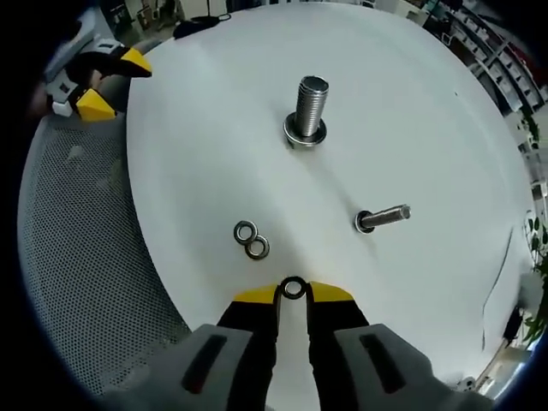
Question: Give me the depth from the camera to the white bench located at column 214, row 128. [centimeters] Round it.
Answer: That's 16 centimeters.

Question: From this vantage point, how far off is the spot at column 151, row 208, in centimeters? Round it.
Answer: 14 centimeters or so.

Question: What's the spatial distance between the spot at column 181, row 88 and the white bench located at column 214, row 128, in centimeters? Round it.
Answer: Just about 11 centimeters.

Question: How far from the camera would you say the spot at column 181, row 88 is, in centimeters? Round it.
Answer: Roughly 18 centimeters from the viewpoint.

